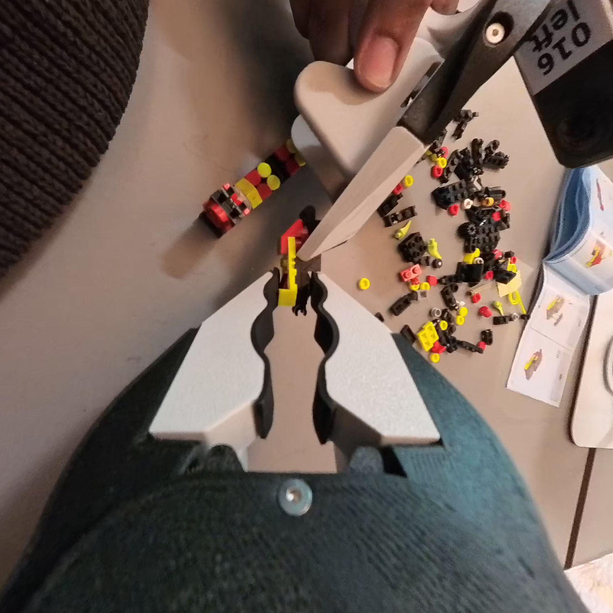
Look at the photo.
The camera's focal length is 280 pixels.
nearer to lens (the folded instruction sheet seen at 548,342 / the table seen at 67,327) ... The table.
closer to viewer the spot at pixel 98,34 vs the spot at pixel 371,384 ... The spot at pixel 371,384.
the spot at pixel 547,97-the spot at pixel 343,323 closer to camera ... The spot at pixel 343,323.
